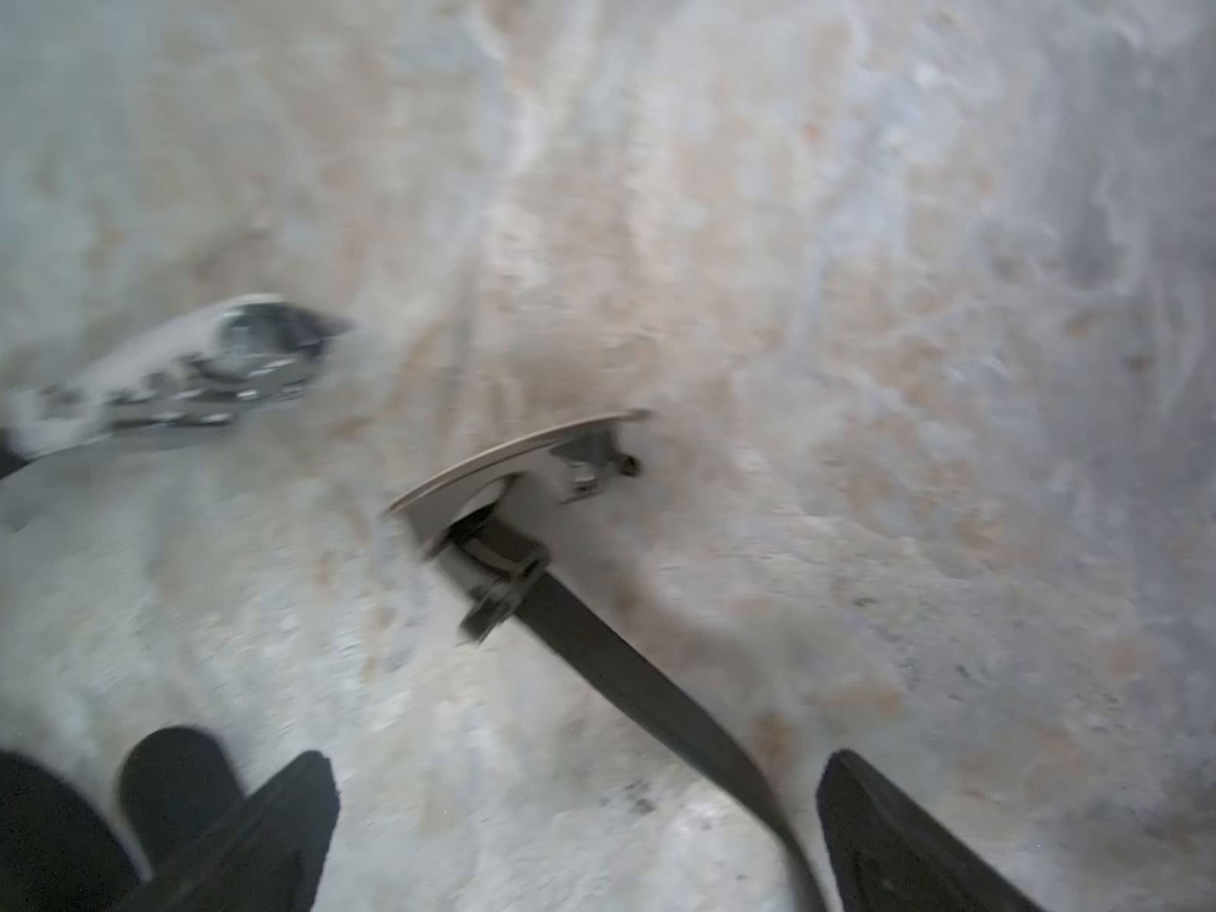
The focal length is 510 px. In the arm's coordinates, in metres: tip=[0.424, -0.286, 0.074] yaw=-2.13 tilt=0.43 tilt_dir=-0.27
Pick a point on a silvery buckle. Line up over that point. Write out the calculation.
Silvery buckle: pixel (526, 489)
Where the gripper would land: (609, 643)
Error right in the image ≈ -0.024 m
Error up in the image ≈ 0.043 m
Image right, in the arm's axes = (cos(yaw), sin(yaw)) = (cos(-2.13), sin(-2.13)) = (-0.531, -0.848)
Image up, in the arm's axes = (-sin(yaw), cos(yaw)) = (0.848, -0.531)
Move = error right × image right + error up × image up = -0.024 × (-0.531, -0.848) + 0.043 × (0.848, -0.531) = (0.049, -0.002) m
Target = tip + move = (0.424, -0.286) + (0.049, -0.002) = (0.473, -0.288) m
Distance to move = √(0.049² + (-0.002)²) = 0.049 m
Lined up already (within 0.02 m)? 0.049 ≥ 0.02, so no
